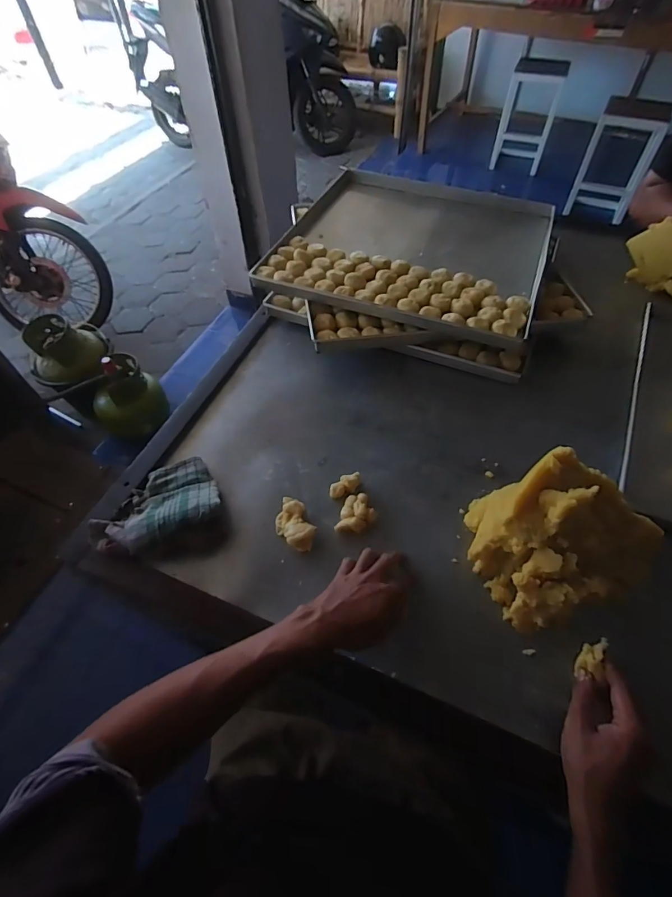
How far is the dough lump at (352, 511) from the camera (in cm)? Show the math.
Opposite edges: (340, 513), (376, 513)
Physical size: about 5.1 cm
Apparent size = 376 - 340 = 36 px
Focal length: about 430 px
Distance = focal length * physical size / apparent size = 430 * 5.1 / 36 = 60.9 cm
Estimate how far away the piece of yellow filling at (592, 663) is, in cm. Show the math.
Opposite edges: (602, 638), (602, 682)
Physical size: about 4.8 cm
Apparent size = 682 - 638 = 44 px
Distance = focal length * physical size / apparent size = 430 * 4.8 / 44 = 46.9 cm
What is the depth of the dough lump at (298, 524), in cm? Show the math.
Opposite edges: (296, 499), (296, 550)
Physical size: about 7.2 cm
Apparent size = 550 - 499 = 51 px
Distance = focal length * physical size / apparent size = 430 * 7.2 / 51 = 60.7 cm
